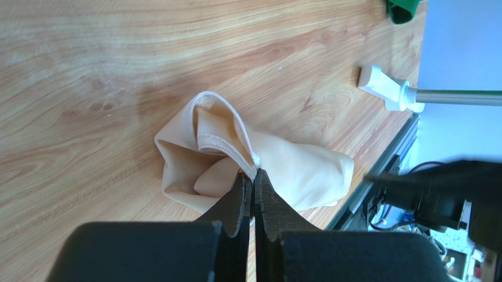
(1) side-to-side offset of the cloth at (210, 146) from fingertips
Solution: Maybe 22 mm to the left.
